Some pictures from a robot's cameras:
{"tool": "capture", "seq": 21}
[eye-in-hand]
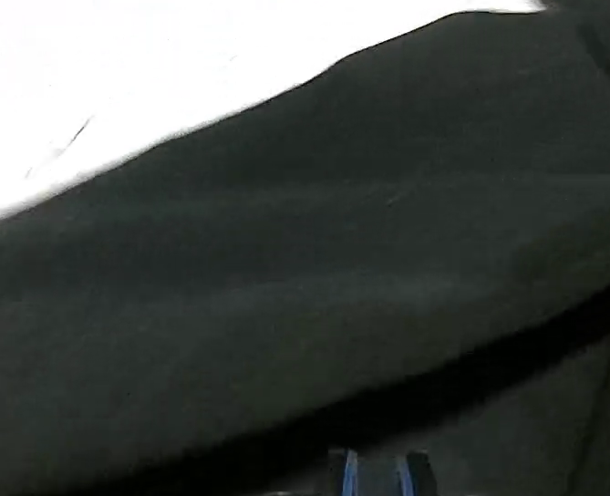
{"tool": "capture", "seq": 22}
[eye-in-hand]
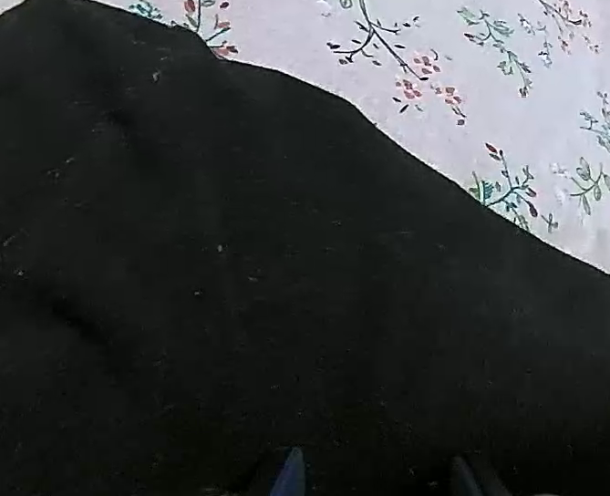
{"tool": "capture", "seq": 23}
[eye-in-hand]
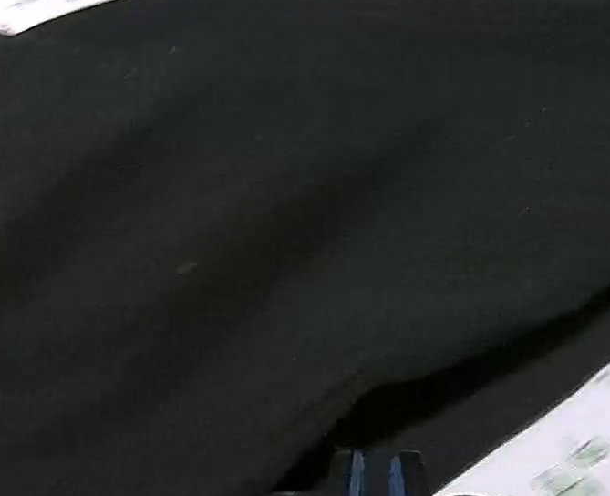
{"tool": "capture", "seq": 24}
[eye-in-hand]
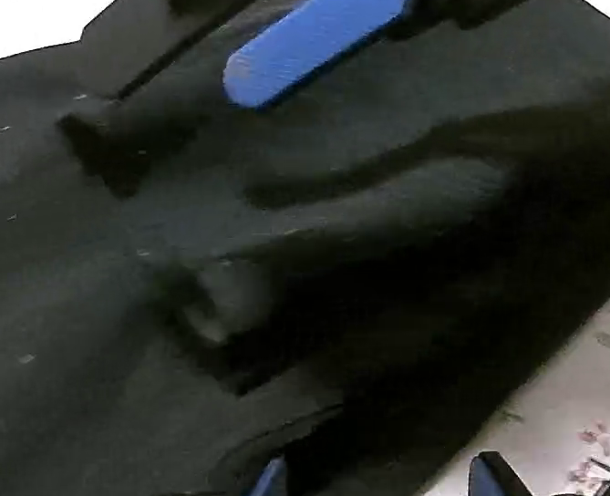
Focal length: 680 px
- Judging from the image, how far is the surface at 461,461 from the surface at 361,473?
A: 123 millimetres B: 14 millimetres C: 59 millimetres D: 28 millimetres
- D
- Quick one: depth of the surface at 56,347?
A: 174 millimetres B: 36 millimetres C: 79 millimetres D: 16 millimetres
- A
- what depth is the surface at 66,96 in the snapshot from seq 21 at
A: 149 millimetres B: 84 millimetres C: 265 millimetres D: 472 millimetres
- C
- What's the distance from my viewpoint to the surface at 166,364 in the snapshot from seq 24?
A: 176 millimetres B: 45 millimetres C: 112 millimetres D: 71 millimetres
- A
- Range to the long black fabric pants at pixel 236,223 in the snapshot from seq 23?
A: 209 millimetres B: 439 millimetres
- A
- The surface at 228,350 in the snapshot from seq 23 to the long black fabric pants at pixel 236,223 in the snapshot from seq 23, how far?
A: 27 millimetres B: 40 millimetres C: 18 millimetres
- B
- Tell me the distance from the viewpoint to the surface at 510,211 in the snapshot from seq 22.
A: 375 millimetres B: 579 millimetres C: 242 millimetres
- C
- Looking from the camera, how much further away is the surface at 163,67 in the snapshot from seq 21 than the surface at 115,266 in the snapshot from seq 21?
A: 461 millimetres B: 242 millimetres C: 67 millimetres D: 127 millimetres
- C
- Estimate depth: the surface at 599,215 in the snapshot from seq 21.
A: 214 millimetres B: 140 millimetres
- A
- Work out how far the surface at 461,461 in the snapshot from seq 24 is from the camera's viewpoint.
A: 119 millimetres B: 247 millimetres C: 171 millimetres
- C
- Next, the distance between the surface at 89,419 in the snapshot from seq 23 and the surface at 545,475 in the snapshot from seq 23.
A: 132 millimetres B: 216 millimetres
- A
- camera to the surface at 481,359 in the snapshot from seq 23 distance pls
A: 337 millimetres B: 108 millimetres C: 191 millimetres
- C
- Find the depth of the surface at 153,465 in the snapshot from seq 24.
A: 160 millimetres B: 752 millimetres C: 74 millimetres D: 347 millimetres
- A
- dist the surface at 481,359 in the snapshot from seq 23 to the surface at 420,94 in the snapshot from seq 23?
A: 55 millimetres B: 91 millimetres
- B
